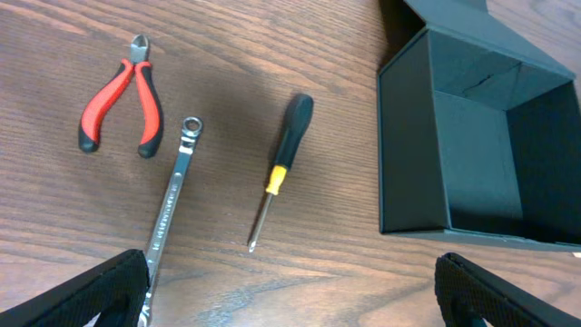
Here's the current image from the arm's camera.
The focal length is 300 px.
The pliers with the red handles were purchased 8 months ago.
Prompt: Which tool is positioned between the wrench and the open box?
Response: The screwdriver lies between the wrench and the open box.

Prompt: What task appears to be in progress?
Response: Possibly placing tools into a box

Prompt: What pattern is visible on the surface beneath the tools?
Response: Wood grain

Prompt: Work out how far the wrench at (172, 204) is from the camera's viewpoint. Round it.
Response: 9in

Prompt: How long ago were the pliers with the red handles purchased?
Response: The pliers with the red handles were purchased 8 months ago.

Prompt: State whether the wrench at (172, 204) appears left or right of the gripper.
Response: Left

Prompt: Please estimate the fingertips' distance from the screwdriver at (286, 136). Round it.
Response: 7in

